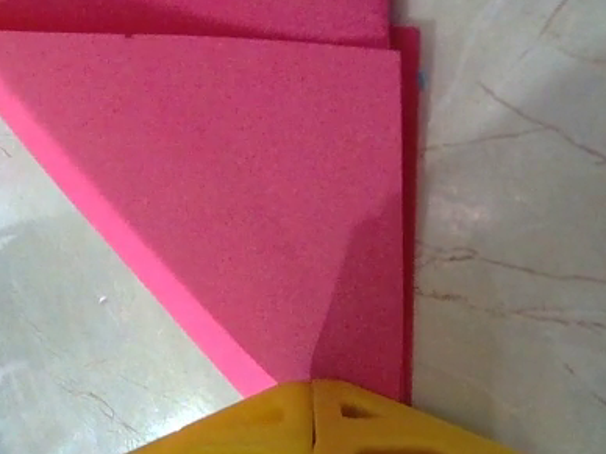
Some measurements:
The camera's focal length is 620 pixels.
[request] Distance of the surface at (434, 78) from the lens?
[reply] 0.064 m.
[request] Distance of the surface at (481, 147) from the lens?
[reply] 0.063 m.
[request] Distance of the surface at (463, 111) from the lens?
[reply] 0.063 m.
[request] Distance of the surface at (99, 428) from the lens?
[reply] 0.171 m.
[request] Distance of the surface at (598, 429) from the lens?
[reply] 0.065 m.
